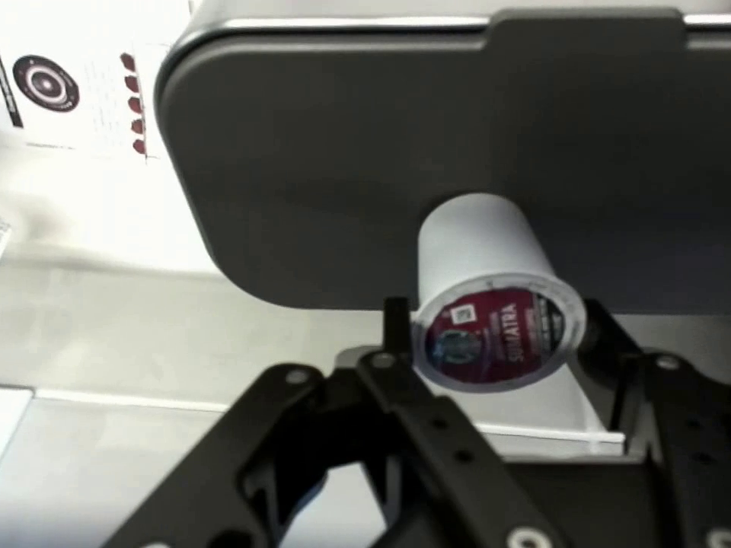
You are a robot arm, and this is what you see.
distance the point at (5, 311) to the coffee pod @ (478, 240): 33 centimetres.
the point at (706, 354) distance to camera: 36 centimetres.
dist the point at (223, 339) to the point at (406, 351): 24 centimetres.
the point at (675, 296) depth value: 21 centimetres.
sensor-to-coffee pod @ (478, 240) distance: 15 centimetres.
